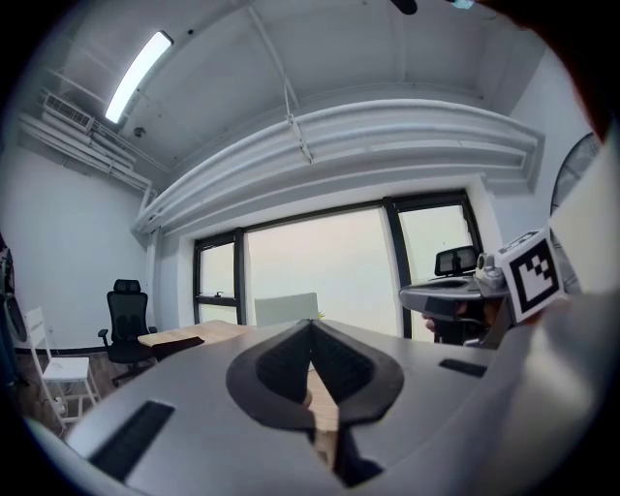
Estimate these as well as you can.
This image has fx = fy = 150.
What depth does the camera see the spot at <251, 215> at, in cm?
I'd estimate 143.1 cm.
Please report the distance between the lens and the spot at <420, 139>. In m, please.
Roughly 0.791 m.
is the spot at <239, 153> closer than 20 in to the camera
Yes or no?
No
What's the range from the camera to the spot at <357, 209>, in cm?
Approximately 138.6 cm.
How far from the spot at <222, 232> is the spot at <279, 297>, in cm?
Straight line: 173.8 cm.
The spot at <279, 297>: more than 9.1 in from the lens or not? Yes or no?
Yes
